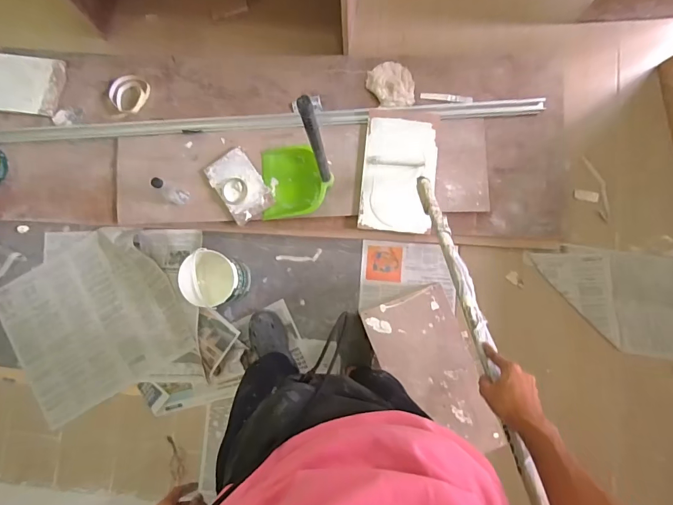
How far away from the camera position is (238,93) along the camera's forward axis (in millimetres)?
1440

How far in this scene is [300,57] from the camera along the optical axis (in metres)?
1.43

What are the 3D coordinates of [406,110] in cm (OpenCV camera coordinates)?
(23.4, -47.4, 135.2)

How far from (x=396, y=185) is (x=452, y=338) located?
50.9 centimetres

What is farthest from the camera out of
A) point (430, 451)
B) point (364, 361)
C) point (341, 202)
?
point (341, 202)

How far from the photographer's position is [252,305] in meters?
1.39

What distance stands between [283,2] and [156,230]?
95.9cm

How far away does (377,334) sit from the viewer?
111.9cm

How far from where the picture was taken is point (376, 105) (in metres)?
1.38

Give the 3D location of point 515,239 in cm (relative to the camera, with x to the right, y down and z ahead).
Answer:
(58.3, -4.4, 134.0)

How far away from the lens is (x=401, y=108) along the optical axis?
1.35 metres

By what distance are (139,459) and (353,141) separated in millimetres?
1350

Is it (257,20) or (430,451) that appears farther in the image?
(257,20)

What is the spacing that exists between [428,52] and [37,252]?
165.0 cm

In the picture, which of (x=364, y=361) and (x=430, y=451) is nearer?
(x=430, y=451)

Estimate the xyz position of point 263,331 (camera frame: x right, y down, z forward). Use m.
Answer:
(-0.246, 0.264, 1.329)

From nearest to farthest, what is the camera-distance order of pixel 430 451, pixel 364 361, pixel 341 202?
pixel 430 451 < pixel 364 361 < pixel 341 202

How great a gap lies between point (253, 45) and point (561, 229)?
1244mm

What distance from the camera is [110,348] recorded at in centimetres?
146.1

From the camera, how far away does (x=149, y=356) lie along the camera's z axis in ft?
4.60

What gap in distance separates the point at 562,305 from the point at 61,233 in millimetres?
1785

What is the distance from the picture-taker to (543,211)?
132.1cm

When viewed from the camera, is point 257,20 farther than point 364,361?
Yes
